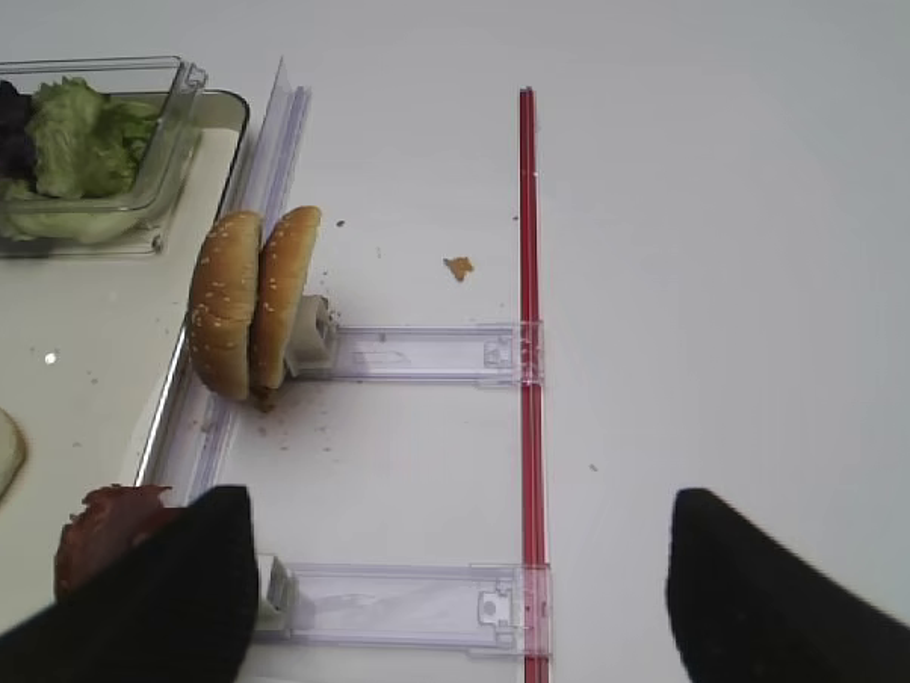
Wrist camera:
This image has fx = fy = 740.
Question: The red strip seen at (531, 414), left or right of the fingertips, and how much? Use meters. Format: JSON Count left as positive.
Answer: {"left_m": -0.037}

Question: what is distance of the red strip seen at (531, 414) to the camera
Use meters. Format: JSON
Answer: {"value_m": 0.384}

